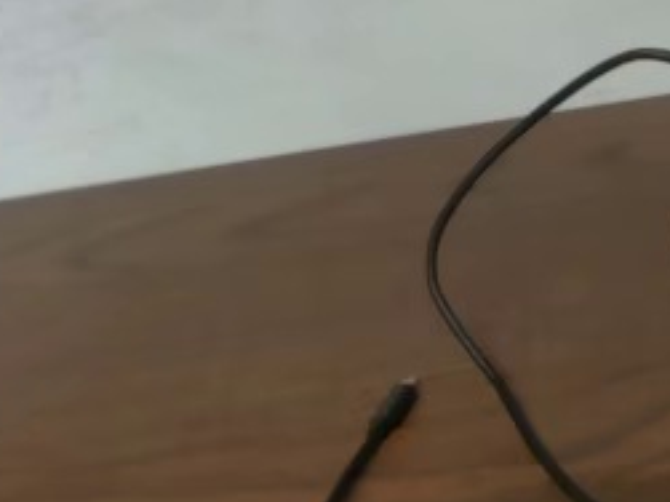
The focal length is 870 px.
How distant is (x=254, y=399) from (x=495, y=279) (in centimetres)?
13.2

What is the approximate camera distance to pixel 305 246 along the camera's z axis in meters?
0.51

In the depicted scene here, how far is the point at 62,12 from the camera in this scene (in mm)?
602

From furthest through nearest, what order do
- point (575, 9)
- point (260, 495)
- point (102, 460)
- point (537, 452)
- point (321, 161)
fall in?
point (321, 161), point (575, 9), point (102, 460), point (260, 495), point (537, 452)

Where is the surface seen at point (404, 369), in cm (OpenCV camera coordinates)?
(3.3, 5.3, 39.2)

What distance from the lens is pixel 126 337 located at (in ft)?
1.56

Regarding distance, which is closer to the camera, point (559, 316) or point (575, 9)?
point (559, 316)

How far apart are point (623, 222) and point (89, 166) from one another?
0.39 meters

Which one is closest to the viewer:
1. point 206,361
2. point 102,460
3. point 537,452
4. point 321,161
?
point 537,452

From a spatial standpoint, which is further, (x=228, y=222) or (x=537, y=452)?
(x=228, y=222)

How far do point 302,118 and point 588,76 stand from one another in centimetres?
20.0

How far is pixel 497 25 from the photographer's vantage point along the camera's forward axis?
57.2 cm

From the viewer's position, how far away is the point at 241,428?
0.39m

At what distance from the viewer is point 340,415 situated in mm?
378

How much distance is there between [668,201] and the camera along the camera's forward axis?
1.509 feet

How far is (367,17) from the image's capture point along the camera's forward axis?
1.902ft

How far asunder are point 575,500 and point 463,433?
0.06 m

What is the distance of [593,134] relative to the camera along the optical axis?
0.55 m

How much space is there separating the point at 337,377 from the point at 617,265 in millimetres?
149

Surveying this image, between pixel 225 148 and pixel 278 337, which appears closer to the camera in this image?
pixel 278 337

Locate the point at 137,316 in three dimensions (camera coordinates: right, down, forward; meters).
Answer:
(-0.102, 0.035, 0.492)

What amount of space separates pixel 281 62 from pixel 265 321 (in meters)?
0.22

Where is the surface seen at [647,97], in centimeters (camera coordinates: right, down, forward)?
(21.9, -10.8, 58.0)
